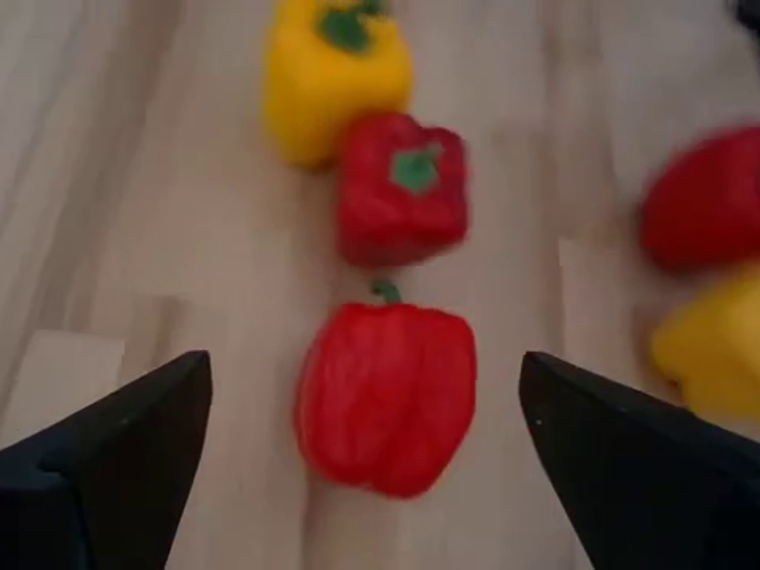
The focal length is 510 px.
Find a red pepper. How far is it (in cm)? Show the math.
Location: (383, 409)
Endpoints: (342, 481), (429, 309)
Apparent size = sqrt((429 - 342)**2 + (481 - 309)**2) = 193 px
Physical size ~ 7.4 cm
Depth = focal length * physical size / apparent size = 510 * 7.4 / 193 = 19.6 cm
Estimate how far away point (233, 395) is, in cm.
24.2
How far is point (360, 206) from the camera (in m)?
0.21
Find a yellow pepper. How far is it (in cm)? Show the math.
Location: (339, 57)
Endpoints: (266, 83), (410, 83)
Apparent size = 410 - 266 = 144 px
Physical size ~ 6.7 cm
Depth = focal length * physical size / apparent size = 510 * 6.7 / 144 = 23.7 cm
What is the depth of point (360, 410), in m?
0.19
